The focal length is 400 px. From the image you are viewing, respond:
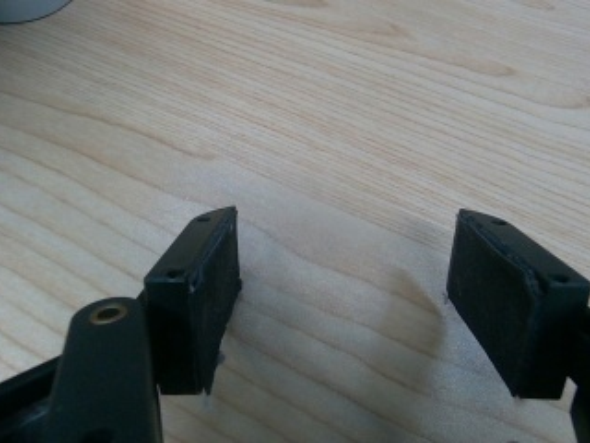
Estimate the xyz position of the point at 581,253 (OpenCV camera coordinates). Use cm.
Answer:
(9.2, 1.0, 12.5)

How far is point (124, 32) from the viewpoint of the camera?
0.501 ft

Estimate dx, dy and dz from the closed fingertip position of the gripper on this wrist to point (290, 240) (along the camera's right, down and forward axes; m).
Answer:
(-0.013, -0.001, 0.005)

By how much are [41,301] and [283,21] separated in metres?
0.13

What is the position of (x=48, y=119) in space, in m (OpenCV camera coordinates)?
(-0.079, -0.033, 0.130)

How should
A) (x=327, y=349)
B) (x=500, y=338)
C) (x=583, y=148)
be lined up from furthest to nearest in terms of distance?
1. (x=583, y=148)
2. (x=327, y=349)
3. (x=500, y=338)

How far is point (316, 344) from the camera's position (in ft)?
0.34

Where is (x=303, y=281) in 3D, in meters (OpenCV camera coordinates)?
(0.002, 0.017, 0.112)

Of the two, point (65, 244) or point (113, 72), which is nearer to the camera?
point (65, 244)

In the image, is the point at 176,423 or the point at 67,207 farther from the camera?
the point at 67,207

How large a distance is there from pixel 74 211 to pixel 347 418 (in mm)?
93

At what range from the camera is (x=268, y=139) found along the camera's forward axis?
0.14 metres

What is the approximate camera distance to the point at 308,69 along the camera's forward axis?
0.15m

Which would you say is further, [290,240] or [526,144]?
[526,144]

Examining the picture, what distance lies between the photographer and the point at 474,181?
0.13 m

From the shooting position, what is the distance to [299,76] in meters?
0.15

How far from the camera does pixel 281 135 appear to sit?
136 millimetres

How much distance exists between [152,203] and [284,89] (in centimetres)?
6.4

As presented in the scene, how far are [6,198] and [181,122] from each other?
5.5 cm

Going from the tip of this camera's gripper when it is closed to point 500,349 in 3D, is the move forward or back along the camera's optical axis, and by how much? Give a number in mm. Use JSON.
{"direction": "back", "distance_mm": 37}

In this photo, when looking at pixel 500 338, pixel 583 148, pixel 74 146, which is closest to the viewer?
pixel 500 338

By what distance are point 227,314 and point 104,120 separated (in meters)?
0.08

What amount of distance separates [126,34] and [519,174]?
0.15m

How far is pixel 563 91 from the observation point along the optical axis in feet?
0.52

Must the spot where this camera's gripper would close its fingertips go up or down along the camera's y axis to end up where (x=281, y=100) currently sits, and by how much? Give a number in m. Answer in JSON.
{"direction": "up", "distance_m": 0.050}

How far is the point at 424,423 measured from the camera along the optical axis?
97 millimetres

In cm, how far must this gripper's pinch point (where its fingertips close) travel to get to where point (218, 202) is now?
3.8
